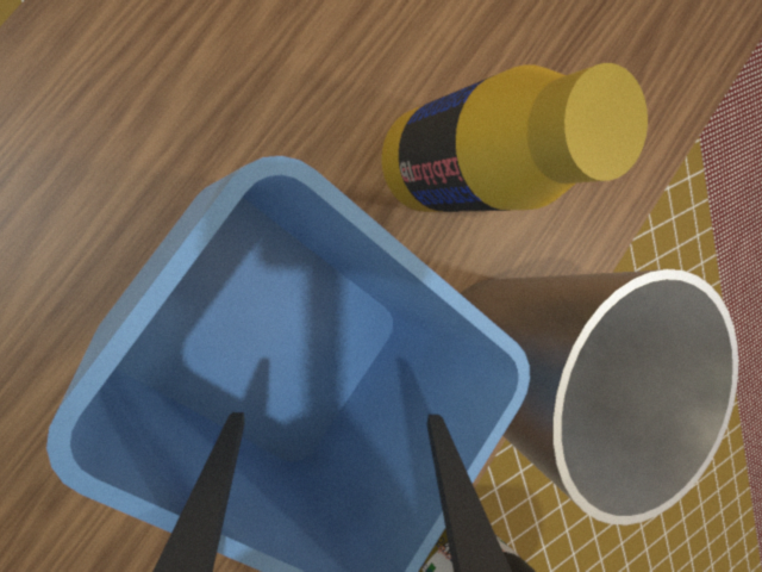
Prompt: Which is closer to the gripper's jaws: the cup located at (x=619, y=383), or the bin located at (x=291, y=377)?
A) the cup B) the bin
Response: B)

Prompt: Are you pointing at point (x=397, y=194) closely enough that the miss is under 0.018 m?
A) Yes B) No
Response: B)

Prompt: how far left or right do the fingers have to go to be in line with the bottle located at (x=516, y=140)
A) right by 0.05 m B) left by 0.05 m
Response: A)

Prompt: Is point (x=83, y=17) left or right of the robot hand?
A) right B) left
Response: B)

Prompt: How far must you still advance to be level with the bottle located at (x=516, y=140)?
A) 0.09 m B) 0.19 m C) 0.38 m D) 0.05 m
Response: D)

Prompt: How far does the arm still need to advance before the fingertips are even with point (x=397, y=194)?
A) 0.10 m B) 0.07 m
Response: A)

